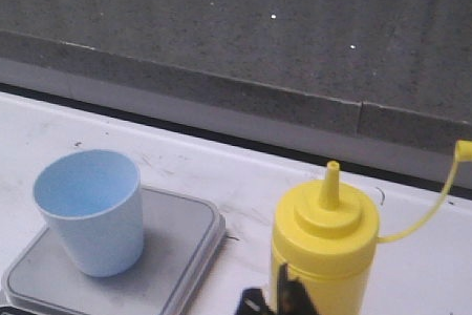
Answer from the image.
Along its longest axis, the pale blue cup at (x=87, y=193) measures 10 centimeters.
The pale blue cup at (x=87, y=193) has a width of 7 centimeters.
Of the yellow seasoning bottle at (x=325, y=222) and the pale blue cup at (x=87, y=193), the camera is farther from the pale blue cup.
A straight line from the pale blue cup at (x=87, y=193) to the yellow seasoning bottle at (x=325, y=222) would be 21 centimeters long.
